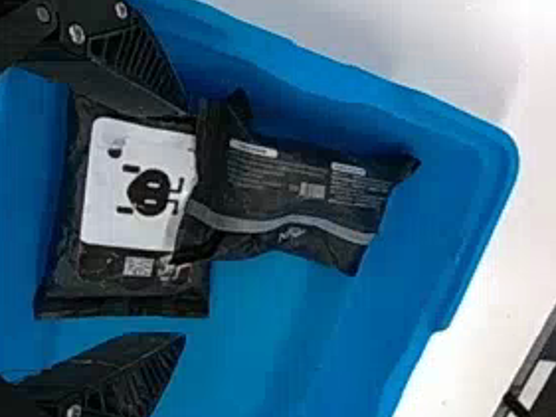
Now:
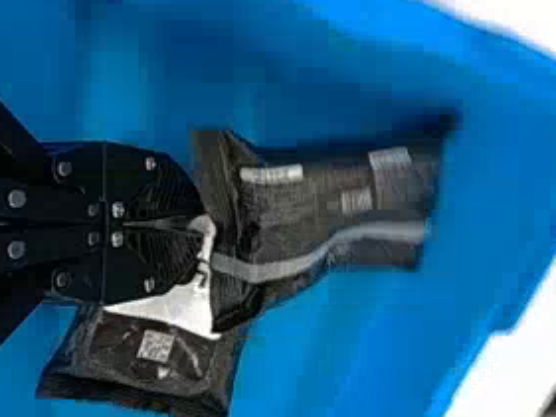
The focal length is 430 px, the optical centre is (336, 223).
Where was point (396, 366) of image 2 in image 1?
[354, 369]
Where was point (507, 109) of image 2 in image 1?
[434, 146]
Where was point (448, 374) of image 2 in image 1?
[395, 371]
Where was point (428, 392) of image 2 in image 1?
[380, 389]
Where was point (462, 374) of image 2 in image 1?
[407, 371]
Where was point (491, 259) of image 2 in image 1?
[427, 270]
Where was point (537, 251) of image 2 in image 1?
[462, 261]
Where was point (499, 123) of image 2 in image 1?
[430, 157]
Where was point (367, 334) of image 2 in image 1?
[329, 343]
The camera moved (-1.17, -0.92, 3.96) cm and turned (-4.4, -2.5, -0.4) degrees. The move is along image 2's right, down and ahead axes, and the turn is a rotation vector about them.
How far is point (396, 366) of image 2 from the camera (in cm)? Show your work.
Match in image 1: (354, 369)
Lens distortion: small
With the camera's turn undone = (354, 369) rotated by (4.4, 2.5, 0.4) degrees = (371, 334)
Shift in y = 334 - 366 = -32 px
Pixels from centre = 334 - 223 = 111 px
Depth = (focal length · move down - pixels from centre · move ahead) / shift = (430 · (-0.92) - 111 · 3.96) / (-32) = (-395.6 - 439.56) / (-32) = -835.16 / (-32) = 26.1 cm
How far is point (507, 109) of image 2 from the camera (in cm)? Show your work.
Match in image 1: (434, 146)
Lens distortion: small
With the camera's turn undone = (434, 146) rotated by (4.4, 2.5, 0.4) degrees = (456, 111)
Shift in x = 456 - 507 = -51 px
Pixels from centre = 456 - 336 = 120 px
Depth = (focal length · move right - pixels from centre · move ahead) / shift = (430 · (-1.17) - 120 · 3.96) / (-51) = (-503.1 - 475.2) / (-51) = -978.3 / (-51) = 19.2 cm
